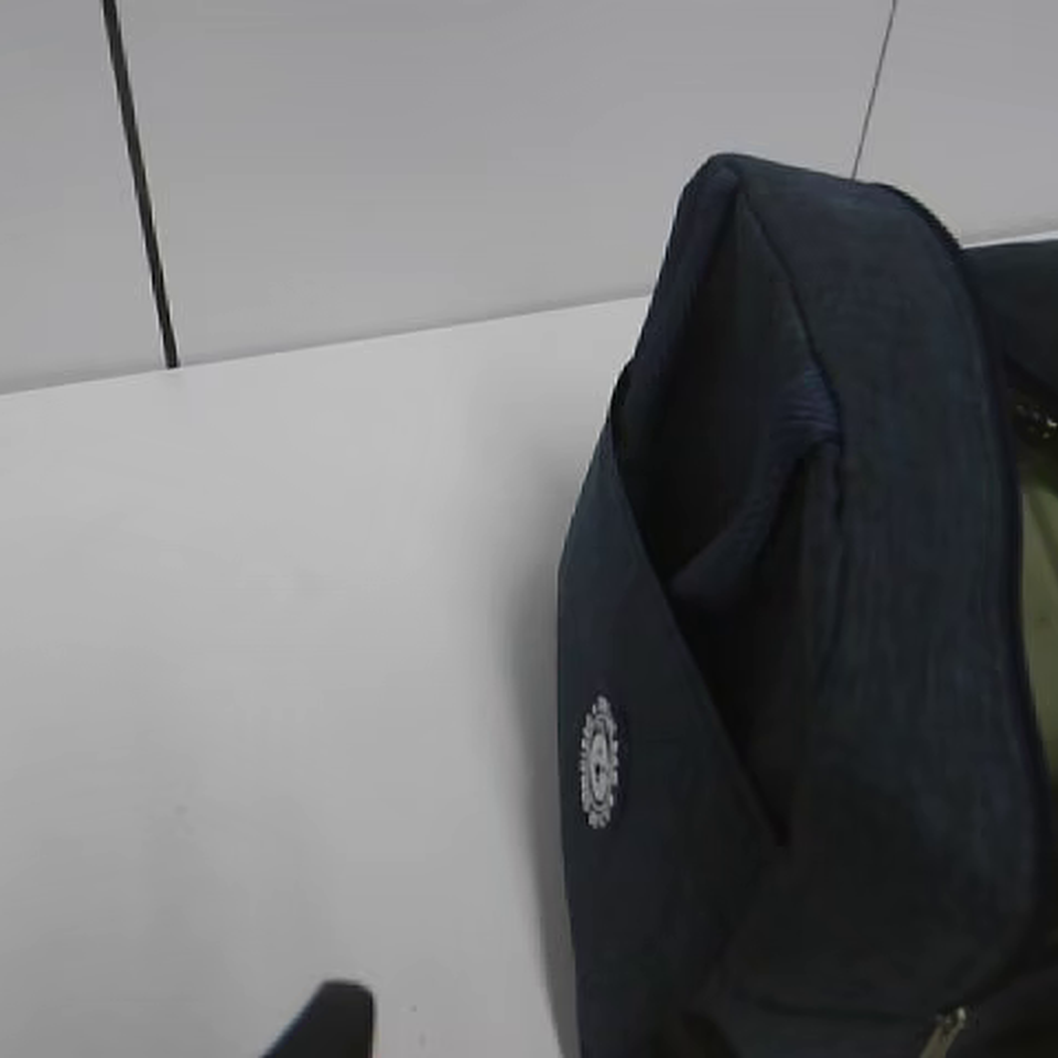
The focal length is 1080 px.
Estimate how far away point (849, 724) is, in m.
0.198
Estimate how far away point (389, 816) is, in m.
0.355
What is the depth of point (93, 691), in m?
0.388
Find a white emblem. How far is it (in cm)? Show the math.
Location: (602, 732)
Opposite edges: (599, 697), (599, 827)
Size in pixels = 827 - 697 = 130 px
True size ~ 3.3 cm
Depth = focal length * true size / size in pixels = 1080 * 3.3 / 130 = 27.4 cm
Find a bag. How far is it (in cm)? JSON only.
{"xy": [876, 563], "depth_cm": 20.5}
